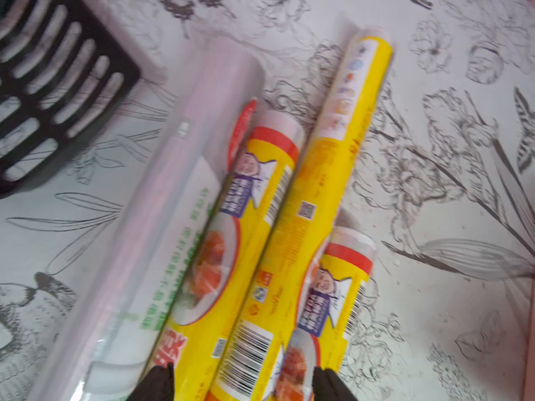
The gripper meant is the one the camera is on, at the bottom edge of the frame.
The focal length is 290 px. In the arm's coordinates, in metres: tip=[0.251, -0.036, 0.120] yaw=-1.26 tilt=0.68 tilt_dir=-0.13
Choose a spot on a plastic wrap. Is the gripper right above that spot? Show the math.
Plastic wrap: pixel (94, 365)
Going straight down, the gripper lands at: (202, 333)
Error right in the image: about -0.054 m
Error up in the image: about -0.009 m
Image right, in the arm's axes = (cos(yaw), sin(yaw)) = (cos(-1.26), sin(-1.26)) = (0.306, -0.952)
Image up, in the arm's axes = (-sin(yaw), cos(yaw)) = (0.952, 0.306)
Move = error right * image right + error up * image up = -0.054 * (0.306, -0.952) + (-0.009) * (0.952, 0.306) = (-0.025, 0.049) m
Target = tip + move = (0.251, -0.036) + (-0.025, 0.049) = (0.226, 0.013) m
Distance to move = sqrt((-0.025)^2 + 0.049^2) = 0.055 m
Lined up (within 0.02 m)? 0.055 >= 0.02, so no
